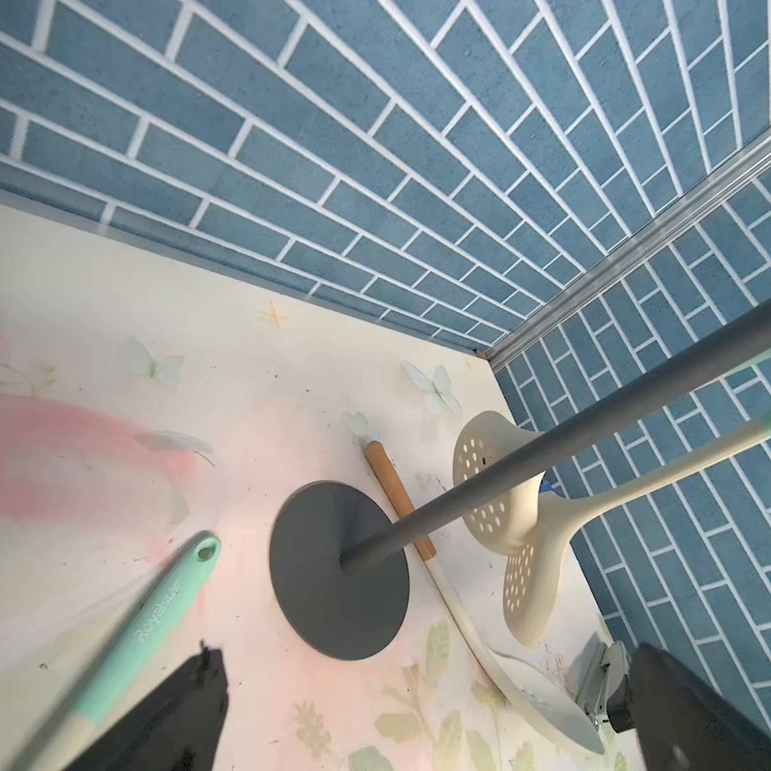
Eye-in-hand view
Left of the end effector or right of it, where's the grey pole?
Right
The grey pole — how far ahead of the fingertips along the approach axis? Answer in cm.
About 14.1 centimeters
